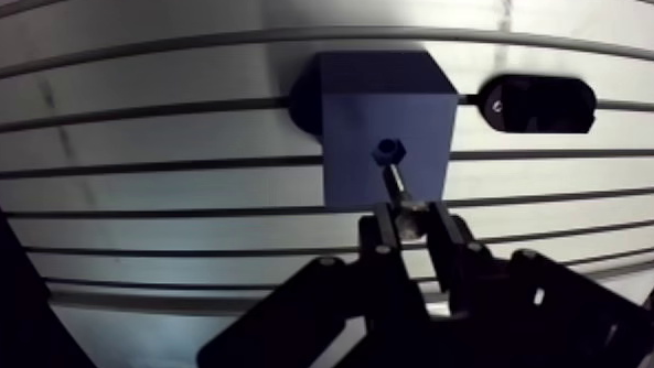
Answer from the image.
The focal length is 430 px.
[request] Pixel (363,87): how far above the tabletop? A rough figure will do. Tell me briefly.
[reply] Its height is 60 mm.
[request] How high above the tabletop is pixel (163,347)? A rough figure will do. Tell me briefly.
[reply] Its height is 15 mm.
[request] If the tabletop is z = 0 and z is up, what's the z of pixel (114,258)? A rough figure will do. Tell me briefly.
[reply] It's 0 mm up.
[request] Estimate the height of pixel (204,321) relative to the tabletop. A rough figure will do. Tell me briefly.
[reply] It's 16 mm up.
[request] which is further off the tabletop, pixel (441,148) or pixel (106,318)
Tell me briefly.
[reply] It's pixel (441,148).
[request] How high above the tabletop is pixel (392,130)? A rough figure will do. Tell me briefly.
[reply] Its height is 70 mm.
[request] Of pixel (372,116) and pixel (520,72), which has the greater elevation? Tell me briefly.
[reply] Pixel (372,116) is higher.
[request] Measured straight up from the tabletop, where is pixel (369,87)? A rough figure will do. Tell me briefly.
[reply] Its height is 61 mm.
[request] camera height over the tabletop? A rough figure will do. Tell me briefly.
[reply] It's 270 mm up.
